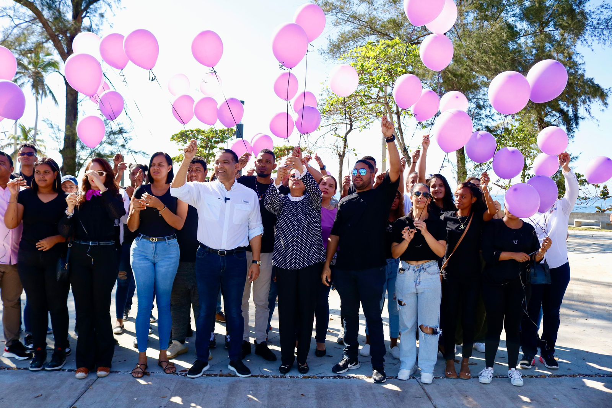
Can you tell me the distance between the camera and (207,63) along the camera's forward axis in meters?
4.91

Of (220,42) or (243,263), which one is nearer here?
(243,263)

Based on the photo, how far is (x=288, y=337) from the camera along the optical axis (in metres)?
3.83

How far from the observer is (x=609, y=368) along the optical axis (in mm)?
4047

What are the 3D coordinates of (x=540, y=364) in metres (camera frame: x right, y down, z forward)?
(2.30, 1.58, 4.16)

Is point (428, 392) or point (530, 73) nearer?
point (428, 392)

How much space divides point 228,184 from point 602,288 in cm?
745

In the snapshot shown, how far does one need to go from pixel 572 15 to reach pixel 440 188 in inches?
530

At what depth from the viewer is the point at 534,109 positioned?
46.5 feet

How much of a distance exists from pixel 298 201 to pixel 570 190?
271cm

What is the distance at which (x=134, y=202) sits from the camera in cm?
360

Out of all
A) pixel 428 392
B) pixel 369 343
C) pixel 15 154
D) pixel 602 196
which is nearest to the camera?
pixel 428 392

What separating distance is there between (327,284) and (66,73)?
3.61 meters

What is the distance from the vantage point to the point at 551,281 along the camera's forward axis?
4160 millimetres

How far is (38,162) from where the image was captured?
3836 millimetres

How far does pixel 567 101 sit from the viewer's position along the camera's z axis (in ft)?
47.5

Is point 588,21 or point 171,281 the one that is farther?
point 588,21

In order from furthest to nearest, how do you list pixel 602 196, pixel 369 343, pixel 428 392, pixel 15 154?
1. pixel 15 154
2. pixel 602 196
3. pixel 369 343
4. pixel 428 392

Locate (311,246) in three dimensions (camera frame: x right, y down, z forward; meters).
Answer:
(0.05, 0.38, 3.79)

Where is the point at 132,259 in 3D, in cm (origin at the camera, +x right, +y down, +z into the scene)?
(-152, 48, 371)

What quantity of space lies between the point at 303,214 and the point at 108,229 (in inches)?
67.4

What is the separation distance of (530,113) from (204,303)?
562 inches

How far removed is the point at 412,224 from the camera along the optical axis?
3793 millimetres
